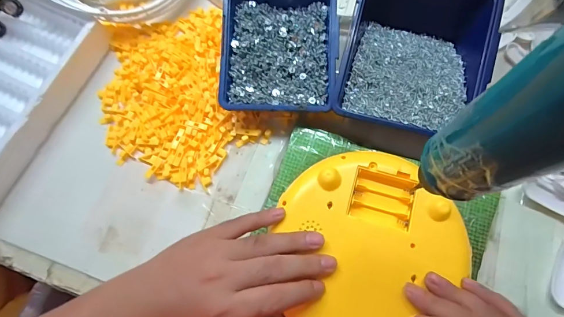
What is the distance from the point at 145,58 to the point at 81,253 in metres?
0.23

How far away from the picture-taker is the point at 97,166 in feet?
1.25

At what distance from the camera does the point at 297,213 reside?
29.4cm

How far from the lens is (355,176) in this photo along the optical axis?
0.978ft

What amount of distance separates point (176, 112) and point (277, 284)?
0.736 feet

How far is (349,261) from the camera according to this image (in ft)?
0.93

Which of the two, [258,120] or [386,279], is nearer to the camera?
[386,279]

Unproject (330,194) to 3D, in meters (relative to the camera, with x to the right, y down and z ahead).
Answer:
(0.045, 0.033, 0.294)

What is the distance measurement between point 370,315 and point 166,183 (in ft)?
0.81

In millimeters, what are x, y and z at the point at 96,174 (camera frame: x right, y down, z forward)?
(-205, 17, 379)

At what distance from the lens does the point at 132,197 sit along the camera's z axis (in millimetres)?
365

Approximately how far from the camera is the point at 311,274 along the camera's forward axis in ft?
0.86

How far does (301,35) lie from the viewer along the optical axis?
351mm

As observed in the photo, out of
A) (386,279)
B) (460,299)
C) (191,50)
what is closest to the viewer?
(460,299)

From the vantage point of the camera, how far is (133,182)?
368 mm

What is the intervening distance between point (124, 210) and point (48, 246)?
85 millimetres

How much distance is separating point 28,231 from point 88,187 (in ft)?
0.24

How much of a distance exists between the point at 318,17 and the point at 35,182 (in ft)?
1.19

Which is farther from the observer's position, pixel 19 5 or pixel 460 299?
pixel 19 5

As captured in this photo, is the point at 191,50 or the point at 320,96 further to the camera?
the point at 191,50

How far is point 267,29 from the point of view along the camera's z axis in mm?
356

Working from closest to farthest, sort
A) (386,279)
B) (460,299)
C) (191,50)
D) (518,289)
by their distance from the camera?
(460,299) < (386,279) < (518,289) < (191,50)

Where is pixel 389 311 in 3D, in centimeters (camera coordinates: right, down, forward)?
(9.1, 12.8, 26.9)
